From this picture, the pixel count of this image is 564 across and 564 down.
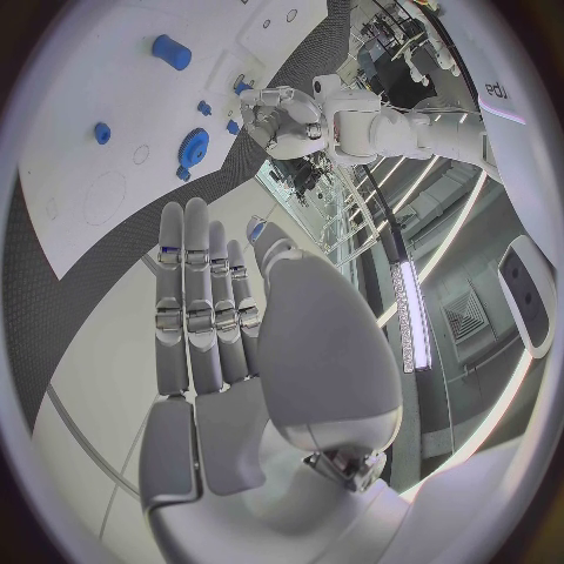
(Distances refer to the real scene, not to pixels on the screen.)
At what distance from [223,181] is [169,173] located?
29.3 cm

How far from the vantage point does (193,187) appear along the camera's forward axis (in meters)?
0.330

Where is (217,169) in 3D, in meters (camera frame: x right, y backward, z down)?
(-0.162, -0.379, -0.249)

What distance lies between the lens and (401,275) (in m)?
0.554

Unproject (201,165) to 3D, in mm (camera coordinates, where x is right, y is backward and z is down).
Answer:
(-166, -290, -207)

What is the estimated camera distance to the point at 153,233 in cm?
29.1

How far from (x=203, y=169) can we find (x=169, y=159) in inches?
5.31

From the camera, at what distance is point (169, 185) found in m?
0.237

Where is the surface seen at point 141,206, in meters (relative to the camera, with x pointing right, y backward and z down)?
(-0.230, -0.199, -0.104)

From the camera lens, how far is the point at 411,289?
0.507 metres

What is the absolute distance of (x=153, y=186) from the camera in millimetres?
196

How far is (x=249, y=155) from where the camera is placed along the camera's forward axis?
0.495 metres

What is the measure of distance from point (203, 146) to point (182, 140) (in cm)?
4.0

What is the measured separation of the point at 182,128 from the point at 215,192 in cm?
33.0

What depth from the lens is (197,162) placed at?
235mm

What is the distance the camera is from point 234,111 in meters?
0.233

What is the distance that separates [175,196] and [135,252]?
0.132m

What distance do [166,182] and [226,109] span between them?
0.496 ft
